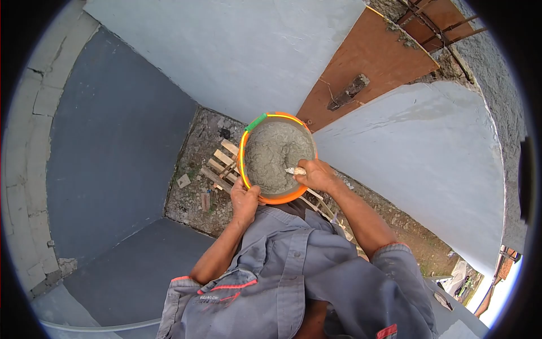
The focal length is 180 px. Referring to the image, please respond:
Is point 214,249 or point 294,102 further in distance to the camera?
point 294,102

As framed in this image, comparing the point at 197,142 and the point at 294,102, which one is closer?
the point at 294,102

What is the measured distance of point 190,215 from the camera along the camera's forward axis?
254.9 cm

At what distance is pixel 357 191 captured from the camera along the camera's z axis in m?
2.709

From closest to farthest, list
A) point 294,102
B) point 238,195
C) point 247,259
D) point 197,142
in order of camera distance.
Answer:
point 247,259 → point 238,195 → point 294,102 → point 197,142

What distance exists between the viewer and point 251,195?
0.437 meters

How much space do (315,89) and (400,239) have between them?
374.2 centimetres

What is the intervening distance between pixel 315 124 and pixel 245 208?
0.891 metres

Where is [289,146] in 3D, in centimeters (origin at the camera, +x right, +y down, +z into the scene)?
(8.2, -12.0, 60.6)

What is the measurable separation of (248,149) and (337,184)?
0.289m

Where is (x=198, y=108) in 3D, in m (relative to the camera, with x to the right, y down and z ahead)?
(-1.023, -1.089, 2.347)

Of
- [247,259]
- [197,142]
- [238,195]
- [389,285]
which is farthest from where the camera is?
[197,142]

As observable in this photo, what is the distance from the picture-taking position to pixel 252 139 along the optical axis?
557 mm

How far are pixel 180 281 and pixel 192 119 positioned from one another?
2499 millimetres

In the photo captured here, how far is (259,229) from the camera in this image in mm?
455

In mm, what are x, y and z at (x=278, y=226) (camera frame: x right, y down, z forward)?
(33, 122, 442)

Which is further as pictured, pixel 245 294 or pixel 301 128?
pixel 301 128

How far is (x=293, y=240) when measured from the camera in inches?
12.43

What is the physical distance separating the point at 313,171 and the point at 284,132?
18.4cm

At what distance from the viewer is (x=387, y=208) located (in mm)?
2681

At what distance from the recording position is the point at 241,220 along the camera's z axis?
0.420 metres

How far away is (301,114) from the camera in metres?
1.020

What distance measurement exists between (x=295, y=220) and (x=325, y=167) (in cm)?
17.7
